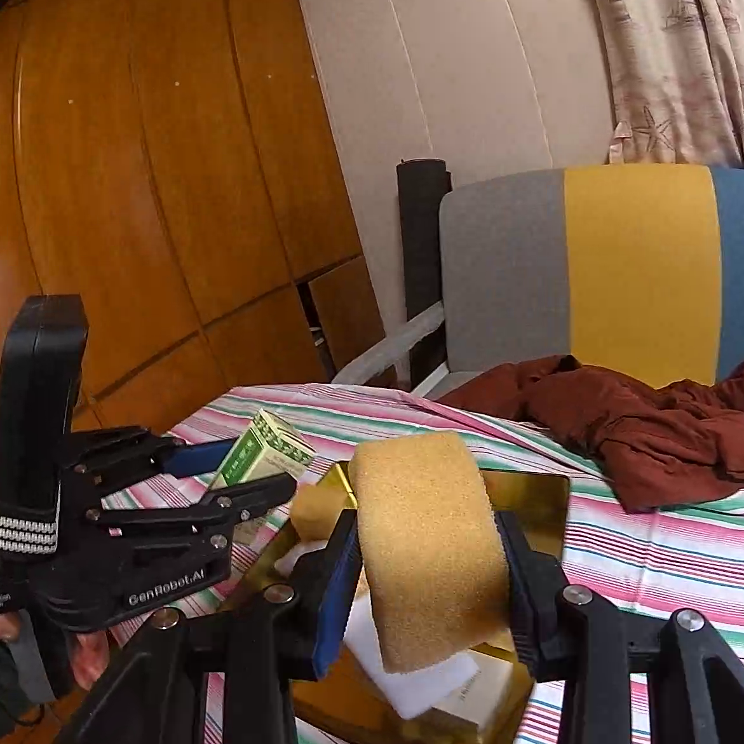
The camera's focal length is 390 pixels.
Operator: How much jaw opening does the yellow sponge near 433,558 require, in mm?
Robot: 37 millimeters
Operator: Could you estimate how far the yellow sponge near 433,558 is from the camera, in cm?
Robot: 9.6 centimeters
